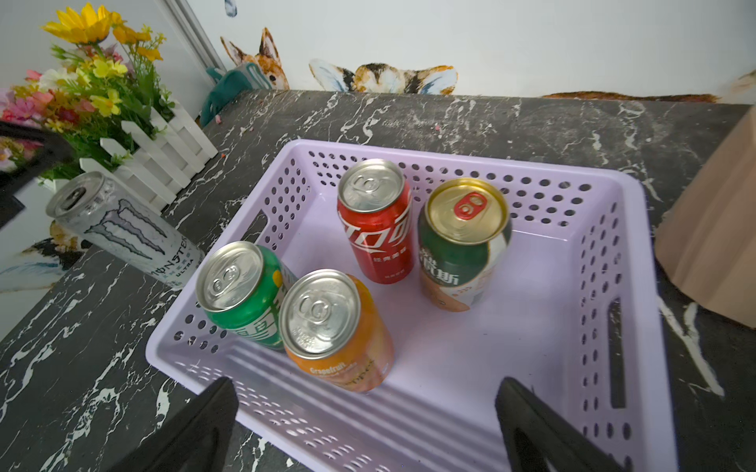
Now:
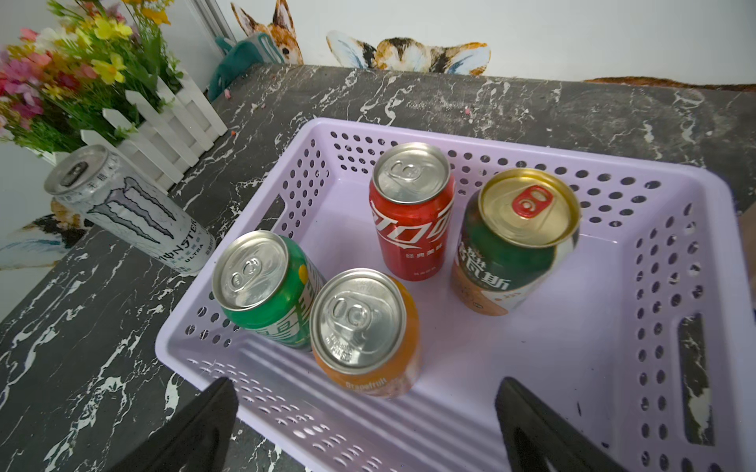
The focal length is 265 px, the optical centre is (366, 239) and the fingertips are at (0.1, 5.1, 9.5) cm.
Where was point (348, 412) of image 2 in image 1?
[326, 407]
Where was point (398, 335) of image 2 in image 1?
[354, 324]
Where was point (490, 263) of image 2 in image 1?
[440, 261]
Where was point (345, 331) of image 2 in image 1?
[309, 324]
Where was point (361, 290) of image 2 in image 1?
[323, 288]
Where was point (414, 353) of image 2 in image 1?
[371, 341]
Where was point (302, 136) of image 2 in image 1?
[282, 156]
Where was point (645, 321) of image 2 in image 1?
[586, 308]
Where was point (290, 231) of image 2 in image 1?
[273, 243]
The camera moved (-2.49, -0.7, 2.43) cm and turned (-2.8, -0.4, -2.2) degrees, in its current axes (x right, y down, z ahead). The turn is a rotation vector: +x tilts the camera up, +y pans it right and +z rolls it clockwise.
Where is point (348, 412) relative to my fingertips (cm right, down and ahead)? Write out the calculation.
Match in image 1: (326, 407)
Lens distortion: small
Corrected for the turn = (326, 407) rotated by (2.8, 0.4, 2.2) degrees = (323, 388)
Disparity in x = 323 - 348 = -25 px
Pixels from centre = 323 - 366 = -43 px
Depth = (focal length × move right - pixels from centre × move ahead) / disparity = (265 × (-2.49) - (-43) × 2.43) / (-25) = (-659.85 - (-104.49)) / (-25) = -555.36 / (-25) = 22.2 cm
Right of the camera ≈ -1.5 cm
Down from the camera ≈ 13.5 cm
Offset = (right, down, depth) - fingertips = (-1.5, 13.5, 22.2) - (0.1, 5.1, 9.5) = (-1.6, 8.4, 12.7) cm
Between the fingers? no
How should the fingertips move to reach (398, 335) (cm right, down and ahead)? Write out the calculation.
Match in image 1: (354, 324)
Lens distortion: small
Corrected for the turn = (354, 324) rotated by (2.8, 0.4, 2.2) degrees = (353, 309)
Disparity in x = 353 - 398 = -45 px
Pixels from centre = 353 - 366 = -13 px
Depth = (focal length × move right - pixels from centre × move ahead) / disparity = (265 × (-2.49) - (-13) × 2.43) / (-45) = (-659.85 - (-31.59)) / (-45) = -628.26 / (-45) = 14.0 cm
Right of the camera ≈ 1.7 cm
Down from the camera ≈ 4.8 cm
Offset = (right, down, depth) - fingertips = (1.7, 4.8, 14.0) - (0.1, 5.1, 9.5) = (1.6, -0.3, 4.5) cm
Between the fingers? no
